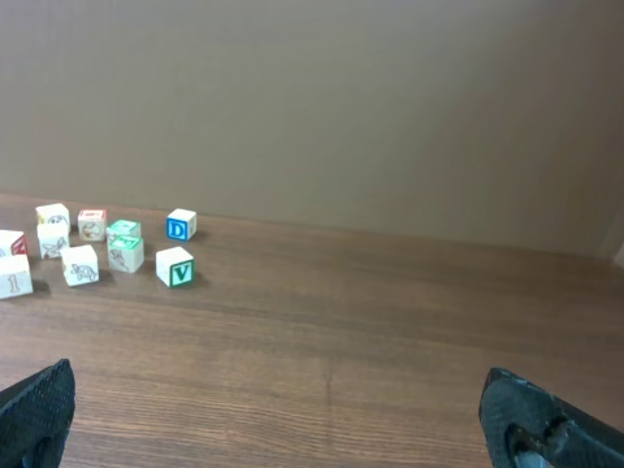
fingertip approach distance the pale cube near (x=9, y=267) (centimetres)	27
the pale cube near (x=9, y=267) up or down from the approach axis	down
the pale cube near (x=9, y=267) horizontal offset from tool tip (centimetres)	left: 26
